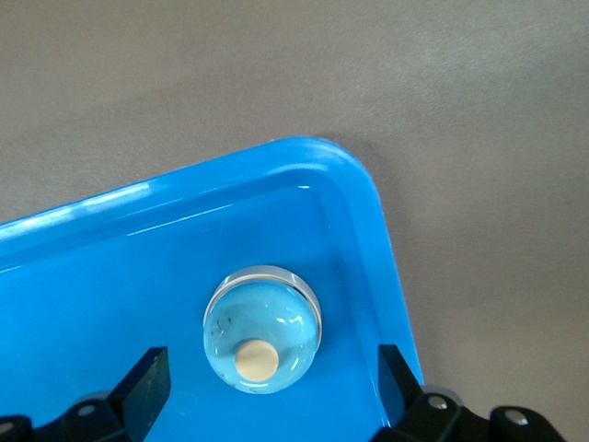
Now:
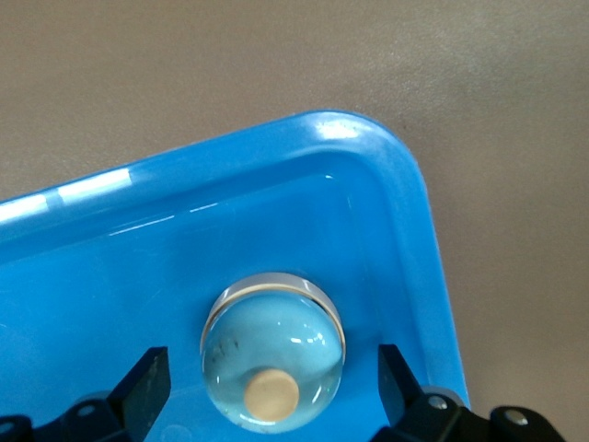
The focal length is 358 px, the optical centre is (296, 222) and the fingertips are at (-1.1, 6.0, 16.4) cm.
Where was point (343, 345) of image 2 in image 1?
[321, 326]
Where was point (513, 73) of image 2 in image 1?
[460, 100]
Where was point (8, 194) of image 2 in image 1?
[52, 202]
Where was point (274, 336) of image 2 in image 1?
[260, 314]
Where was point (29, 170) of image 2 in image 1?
[69, 183]
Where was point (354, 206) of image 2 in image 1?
[326, 211]
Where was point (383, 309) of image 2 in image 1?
[354, 296]
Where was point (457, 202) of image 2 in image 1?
[416, 207]
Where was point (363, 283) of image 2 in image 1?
[338, 274]
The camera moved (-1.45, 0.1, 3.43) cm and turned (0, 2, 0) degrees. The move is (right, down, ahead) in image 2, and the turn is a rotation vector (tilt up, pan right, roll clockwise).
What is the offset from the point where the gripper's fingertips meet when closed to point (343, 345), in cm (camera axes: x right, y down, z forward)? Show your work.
Same point in image 1: (321, 326)
Lens distortion: small
Without the rotation = (321, 326) rotated by (0, -2, 0) degrees = (308, 326)
Parallax in x = 308 − 343 = -35 px
Pixels from centre = 308 − 296 = 12 px
Depth = (focal length × move right − pixels from centre × move ahead) / parallax = (358 × (-1.45) − 12 × 3.43) / (-35) = (-519.1 − 41.16) / (-35) = -560.26 / (-35) = 16.0 cm
Right of the camera = (x − centre x) × depth / focal length = (343 − 296) × 16.0 / 358 = 2.1 cm
Down from the camera = (y − centre y) × depth / focal length = (345 − 222) × 16.0 / 358 = 5.5 cm
Offset = (right, down, depth) − fingertips = (2.1, 5.5, 16.0) − (-1.1, 6.0, 16.4) = (3.2, -0.5, -0.4) cm
Between the fingers? maybe
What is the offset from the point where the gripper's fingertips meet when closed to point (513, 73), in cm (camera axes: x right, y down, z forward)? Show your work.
Same point in image 1: (460, 100)
Lens distortion: small
Without the rotation = (460, 100) rotated by (0, -2, 0) degrees = (445, 102)
Parallax in x = 445 − 513 = -68 px
Pixels from centre = 445 − 296 = 149 px
Depth = (focal length × move right − pixels from centre × move ahead) / parallax = (358 × (-1.45) − 149 × 3.43) / (-68) = (-519.1 − 511.07) / (-68) = -1030.17 / (-68) = 15.1 cm
Right of the camera ≈ 9.3 cm
Down from the camera ≈ -6.4 cm
Offset = (right, down, depth) − fingertips = (9.3, -6.4, 15.1) − (-1.1, 6.0, 16.4) = (10.4, -12.4, -1.3) cm
Between the fingers? no
